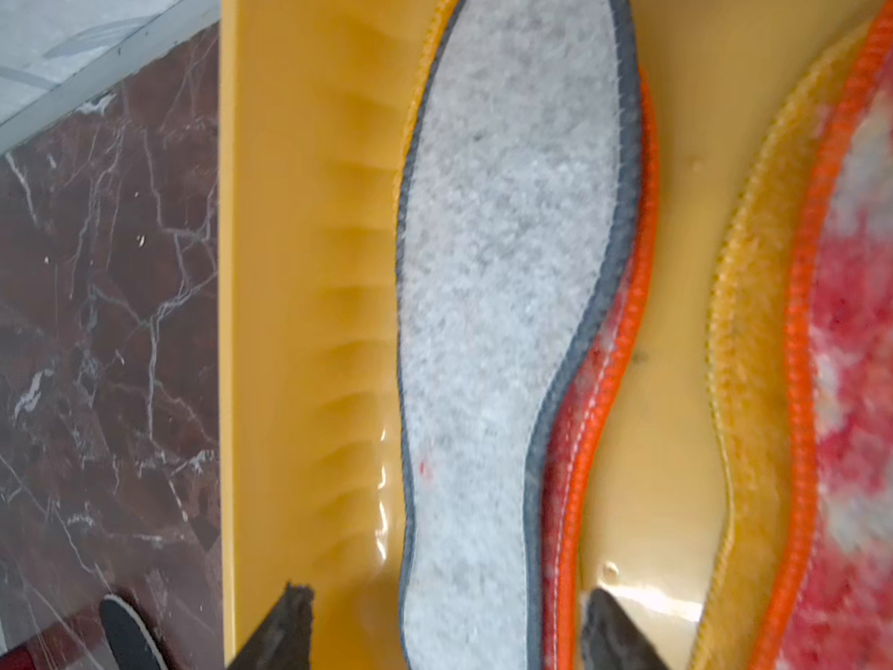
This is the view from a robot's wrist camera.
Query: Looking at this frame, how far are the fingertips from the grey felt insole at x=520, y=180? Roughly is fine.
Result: around 107 mm
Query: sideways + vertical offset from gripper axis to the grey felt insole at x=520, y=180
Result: right by 22 mm; up by 55 mm
